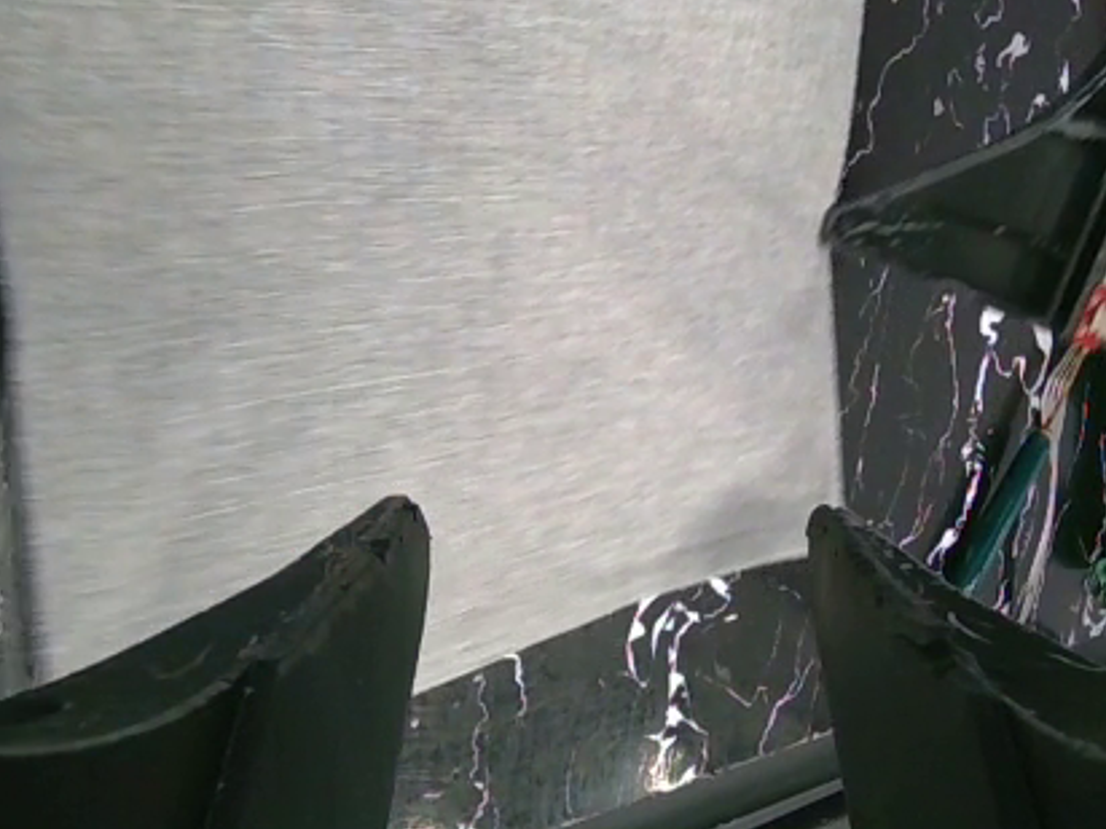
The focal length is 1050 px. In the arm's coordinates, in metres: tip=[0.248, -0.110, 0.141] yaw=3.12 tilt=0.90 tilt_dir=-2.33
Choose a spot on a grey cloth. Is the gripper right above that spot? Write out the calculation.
Grey cloth: pixel (414, 68)
Where the gripper would land: (265, 358)
Gap right in the image ≈ 0.041 m
Gap up in the image ≈ 0.067 m
Image right, in the arm's axes = (cos(yaw), sin(yaw)) = (cos(3.12), sin(3.12)) = (-1.000, 0.022)
Image up, in the arm's axes = (-sin(yaw), cos(yaw)) = (-0.022, -1.000)
Move = gap right × image right + gap up × image up = 0.041 × (-1.000, 0.022) + 0.067 × (-0.022, -1.000) = (-0.042, -0.066) m
Target = tip + move = (0.248, -0.110) + (-0.042, -0.066) = (0.206, -0.176) m
Length of the move = √((-0.042)² + (-0.066)²) = 0.078 m
Lined up (within 0.02 m)? 0.078 ≥ 0.02, so no
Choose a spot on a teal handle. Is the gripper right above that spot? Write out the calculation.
Teal handle: pixel (989, 529)
Where the gripper would land: (265, 358)
Gap right in the image ≈ 0.317 m
Gap up in the image ≈ -0.120 m
Image right, in the arm's axes = (cos(yaw), sin(yaw)) = (cos(3.12), sin(3.12)) = (-1.000, 0.022)
Image up, in the arm's axes = (-sin(yaw), cos(yaw)) = (-0.022, -1.000)
Move = gap right × image right + gap up × image up = 0.317 × (-1.000, 0.022) + (-0.120) × (-0.022, -1.000) = (-0.314, 0.127) m
Target = tip + move = (0.248, -0.110) + (-0.314, 0.127) = (-0.066, 0.017) m
Length of the move = √((-0.314)² + 0.127²) = 0.339 m
Lined up (within 0.02 m)? 0.339 ≥ 0.02, so no
